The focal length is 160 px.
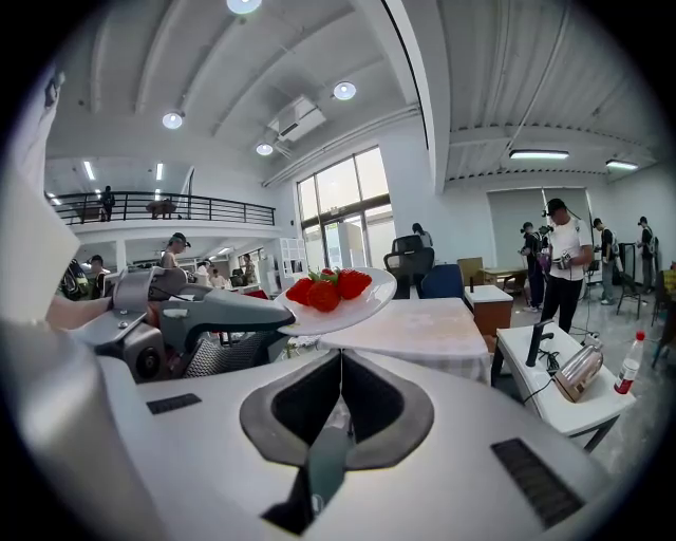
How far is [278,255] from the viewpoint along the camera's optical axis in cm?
432.1

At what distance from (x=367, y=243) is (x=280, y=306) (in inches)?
189.54

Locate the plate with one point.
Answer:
(349, 309)

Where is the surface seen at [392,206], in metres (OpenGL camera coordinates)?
(1.352, 1.702, -3.938)

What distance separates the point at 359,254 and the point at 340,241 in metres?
0.737

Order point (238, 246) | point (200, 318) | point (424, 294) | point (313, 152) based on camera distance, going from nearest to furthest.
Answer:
1. point (200, 318)
2. point (424, 294)
3. point (313, 152)
4. point (238, 246)

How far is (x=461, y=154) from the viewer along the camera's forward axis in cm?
204.3

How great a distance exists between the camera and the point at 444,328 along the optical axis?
55.9 cm

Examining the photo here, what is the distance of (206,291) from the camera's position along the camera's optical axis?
108 mm

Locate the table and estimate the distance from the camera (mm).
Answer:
(418,325), 634 mm

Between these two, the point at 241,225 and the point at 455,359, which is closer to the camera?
the point at 455,359

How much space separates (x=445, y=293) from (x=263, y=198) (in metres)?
6.613

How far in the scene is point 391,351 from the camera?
0.482 metres

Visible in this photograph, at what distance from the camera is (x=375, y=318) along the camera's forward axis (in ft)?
2.656

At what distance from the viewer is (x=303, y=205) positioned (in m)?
5.695

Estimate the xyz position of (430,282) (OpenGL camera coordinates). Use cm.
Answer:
(88.8, -11.7, -146.6)

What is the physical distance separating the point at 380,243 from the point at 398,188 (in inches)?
63.99

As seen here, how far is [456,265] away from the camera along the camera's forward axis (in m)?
1.253

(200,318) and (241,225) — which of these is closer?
(200,318)
